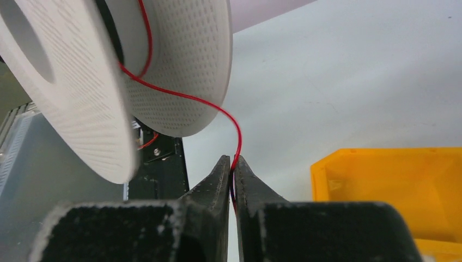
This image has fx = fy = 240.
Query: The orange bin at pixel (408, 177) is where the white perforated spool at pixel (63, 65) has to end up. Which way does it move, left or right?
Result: Right
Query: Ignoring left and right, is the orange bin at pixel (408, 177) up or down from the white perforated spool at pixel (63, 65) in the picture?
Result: Down
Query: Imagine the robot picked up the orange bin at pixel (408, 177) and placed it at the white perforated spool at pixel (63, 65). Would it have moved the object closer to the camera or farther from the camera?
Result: Closer
